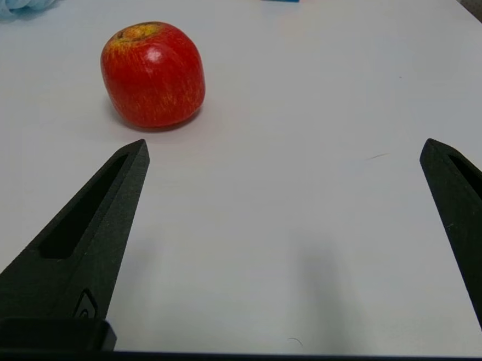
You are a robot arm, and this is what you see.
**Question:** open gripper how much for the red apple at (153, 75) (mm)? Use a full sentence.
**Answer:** The red apple at (153, 75) is approximately 73 mm in width.

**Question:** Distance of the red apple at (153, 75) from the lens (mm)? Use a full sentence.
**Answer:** From where the picture was taken, the red apple at (153, 75) is about 249 mm away.

